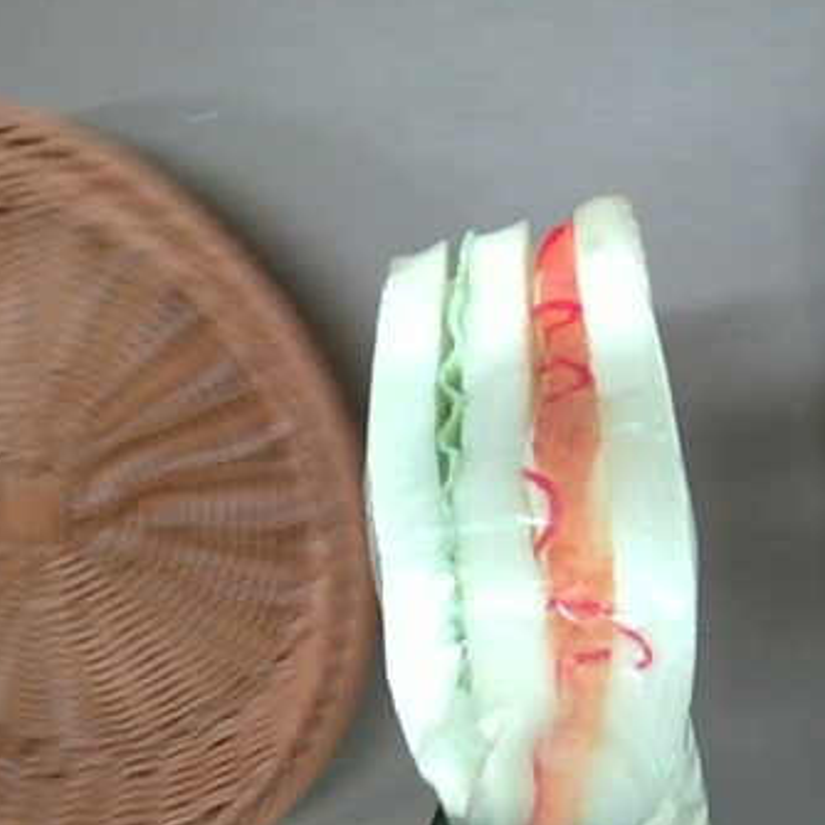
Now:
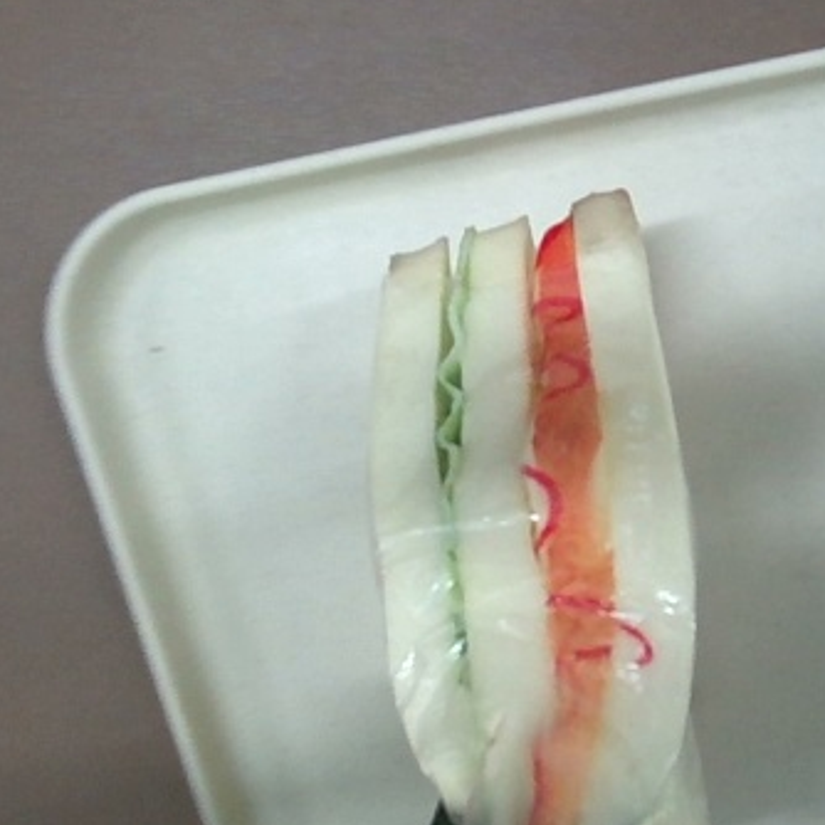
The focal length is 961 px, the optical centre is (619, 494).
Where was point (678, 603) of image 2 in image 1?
moved
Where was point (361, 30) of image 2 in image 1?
out of view
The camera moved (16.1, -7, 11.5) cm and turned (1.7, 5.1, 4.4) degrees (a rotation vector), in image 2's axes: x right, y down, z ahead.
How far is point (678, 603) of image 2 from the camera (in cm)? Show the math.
Match in image 1: it moved, so can't triangulate
Depth ~ 13.6 cm
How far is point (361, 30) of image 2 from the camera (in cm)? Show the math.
Match in image 1: out of view, so can't triangulate
Depth ~ 20.5 cm
